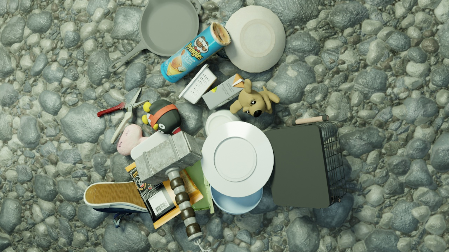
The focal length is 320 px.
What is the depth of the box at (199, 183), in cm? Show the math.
Opposite edges: (195, 163), (203, 210)
Actual size parallel to the image plane ≈ 14.5 cm
Apparent size = sqrt((203 - 195)^2 + (210 - 163)^2) = 48 px
Distance = focal length * actual size / apparent size = 320 * 14.5 / 48 = 96.7 cm
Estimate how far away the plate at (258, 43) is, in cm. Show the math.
Opposite edges: (255, 5), (255, 72)
Actual size parallel to the image plane ≈ 19.2 cm
Apparent size = 72 - 5 = 67 px
Distance = focal length * actual size / apparent size = 320 * 19.2 / 67 = 91.7 cm
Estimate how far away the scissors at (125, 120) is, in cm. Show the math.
Opposite edges: (97, 115), (141, 89)
Actual size parallel to the image plane ≈ 16.3 cm
Apparent size = sqrt((141 - 97)^2 + (115 - 89)^2) = 51 px
Distance = focal length * actual size / apparent size = 320 * 16.3 / 51 = 102.3 cm
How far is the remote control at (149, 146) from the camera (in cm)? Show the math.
Opposite edges: (132, 158), (168, 134)
Actual size parallel to the image plane ≈ 13.6 cm
Apparent size = sqrt((168 - 132)^2 + (158 - 134)^2) = 43 px
Distance = focal length * actual size / apparent size = 320 * 13.6 / 43 = 101.2 cm
